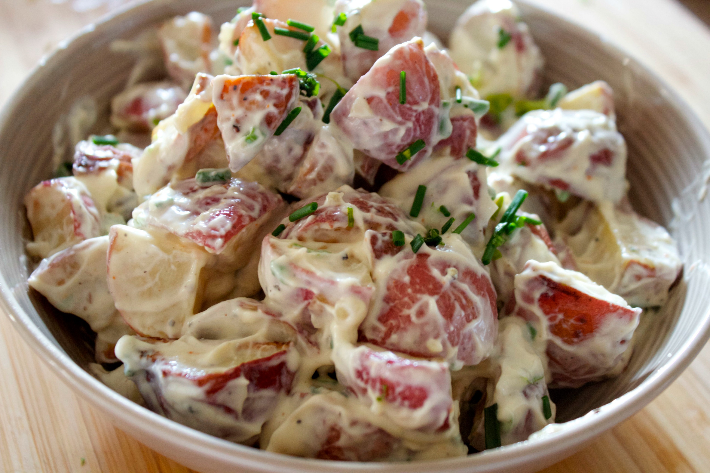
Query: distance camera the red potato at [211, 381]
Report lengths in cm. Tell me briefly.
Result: It's roughly 23.6 centimetres from the lens.
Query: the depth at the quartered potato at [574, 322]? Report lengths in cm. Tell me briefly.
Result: Looks like 26.0 centimetres.
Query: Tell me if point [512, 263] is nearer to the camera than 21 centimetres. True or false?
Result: False
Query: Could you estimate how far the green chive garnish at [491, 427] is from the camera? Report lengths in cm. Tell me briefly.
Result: 24.8 centimetres from the camera.
